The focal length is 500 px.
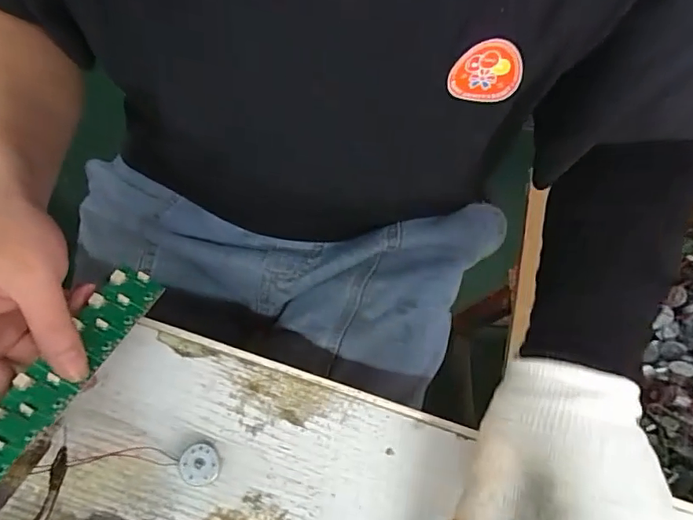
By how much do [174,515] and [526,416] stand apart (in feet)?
0.669

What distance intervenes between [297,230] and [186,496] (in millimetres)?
266

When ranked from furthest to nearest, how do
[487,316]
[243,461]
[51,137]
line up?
[487,316] > [51,137] > [243,461]

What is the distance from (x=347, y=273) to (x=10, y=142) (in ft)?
0.894

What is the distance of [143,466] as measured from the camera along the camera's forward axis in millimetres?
282

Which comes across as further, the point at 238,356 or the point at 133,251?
the point at 133,251

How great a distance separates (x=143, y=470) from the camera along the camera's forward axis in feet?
0.922

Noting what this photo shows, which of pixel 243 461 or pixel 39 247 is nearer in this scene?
pixel 39 247

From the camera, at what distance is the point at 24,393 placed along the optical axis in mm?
245

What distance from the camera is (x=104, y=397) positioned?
11.51 inches

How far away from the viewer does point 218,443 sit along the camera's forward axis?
0.295m

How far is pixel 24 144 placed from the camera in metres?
0.294

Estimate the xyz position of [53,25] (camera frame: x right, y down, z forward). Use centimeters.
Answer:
(-20.8, -16.6, 33.6)

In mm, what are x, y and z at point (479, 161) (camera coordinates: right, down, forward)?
(122, -91, 482)

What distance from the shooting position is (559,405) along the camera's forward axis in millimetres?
254

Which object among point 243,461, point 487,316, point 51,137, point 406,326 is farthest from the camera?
point 487,316

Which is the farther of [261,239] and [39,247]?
[261,239]

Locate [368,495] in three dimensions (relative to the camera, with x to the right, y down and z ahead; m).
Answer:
(0.012, 0.143, 0.300)

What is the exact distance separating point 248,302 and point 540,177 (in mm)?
264

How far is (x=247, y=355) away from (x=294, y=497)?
9.1cm

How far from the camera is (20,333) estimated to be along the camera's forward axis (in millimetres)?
271

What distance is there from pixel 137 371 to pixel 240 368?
0.065m

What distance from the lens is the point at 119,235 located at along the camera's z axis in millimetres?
447
